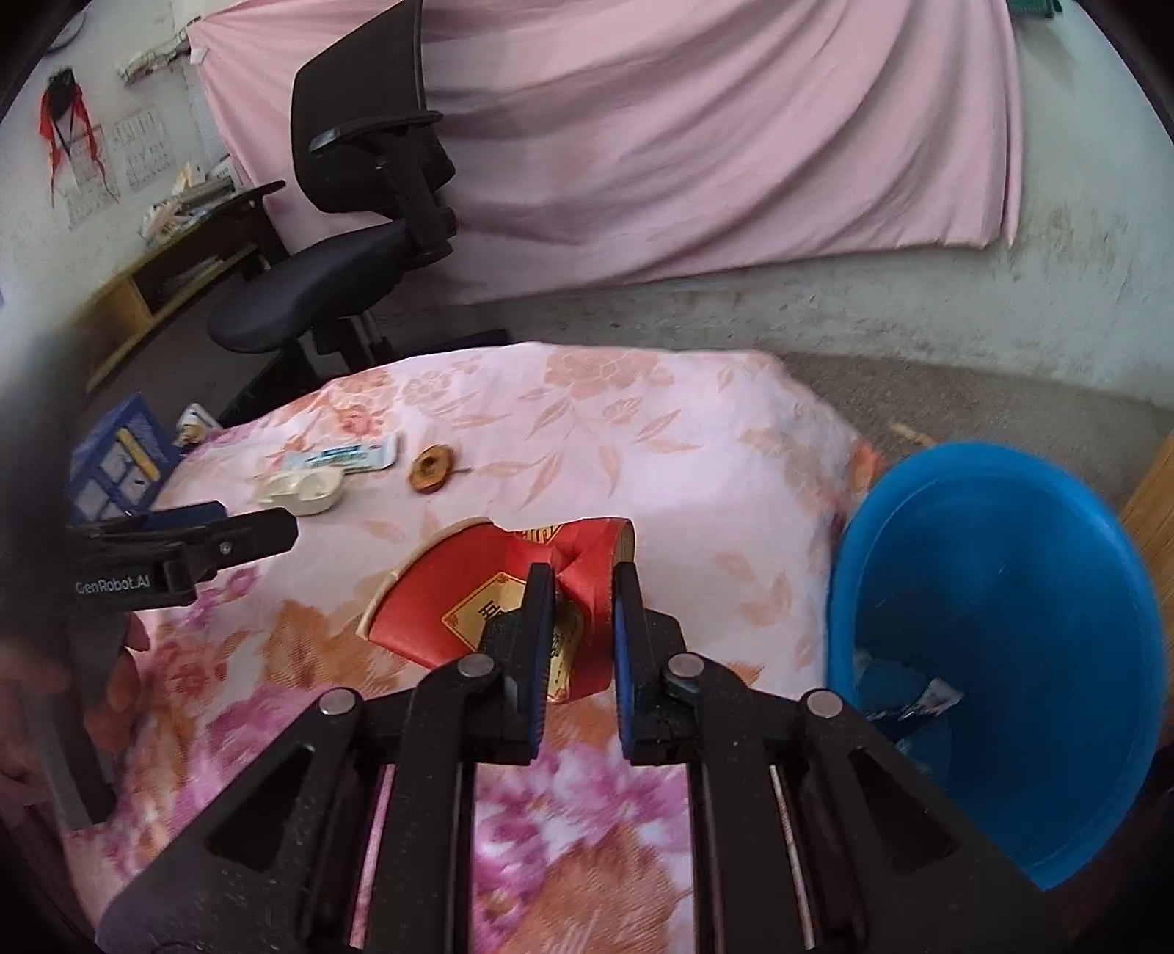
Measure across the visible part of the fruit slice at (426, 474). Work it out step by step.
Actual size ≈ 3.0 cm
Edge pixels: (412, 489), (452, 449)
Size in the image = √((452 - 412)² + (489 - 449)²) = 57 px
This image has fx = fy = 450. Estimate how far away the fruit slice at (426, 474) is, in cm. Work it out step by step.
Depth = focal length · actual size / size in the image = 450 · 3.0 / 57 = 23.7 cm
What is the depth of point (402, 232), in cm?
61.5
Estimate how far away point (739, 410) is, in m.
0.213
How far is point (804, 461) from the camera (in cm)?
20.0
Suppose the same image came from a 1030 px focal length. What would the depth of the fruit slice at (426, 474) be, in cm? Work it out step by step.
Depth = focal length · actual size / size in the image = 1030 · 3.0 / 57 = 54.2 cm
